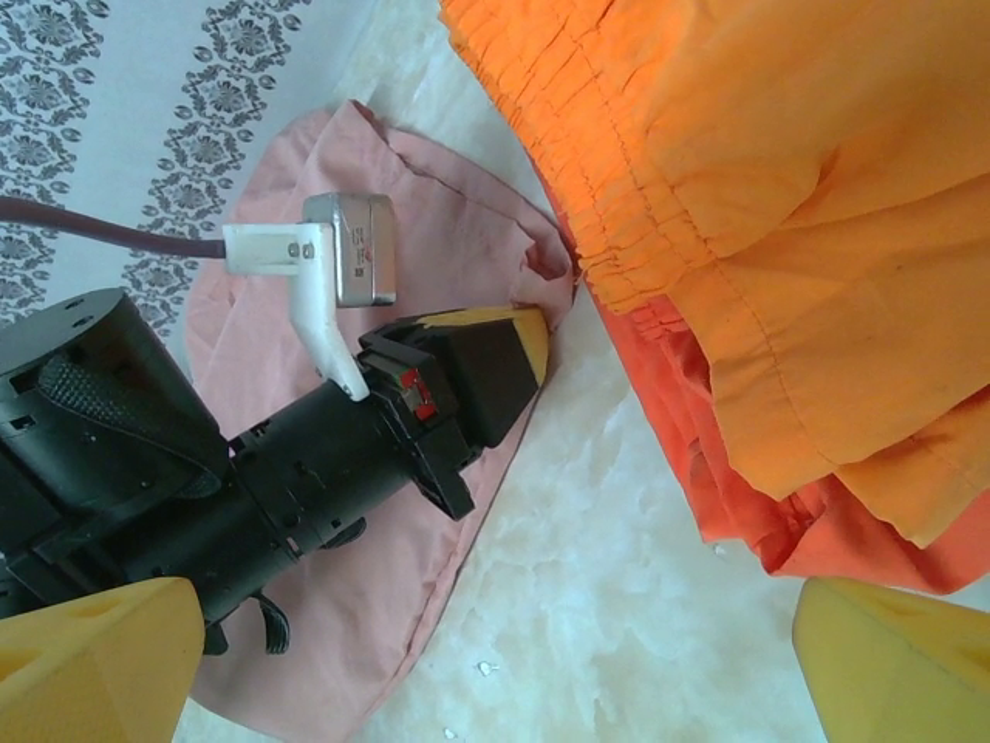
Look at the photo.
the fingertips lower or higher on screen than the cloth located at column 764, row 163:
lower
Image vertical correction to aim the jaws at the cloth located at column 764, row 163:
up
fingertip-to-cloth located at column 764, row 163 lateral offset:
right: 71 mm
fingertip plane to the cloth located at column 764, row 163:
99 mm
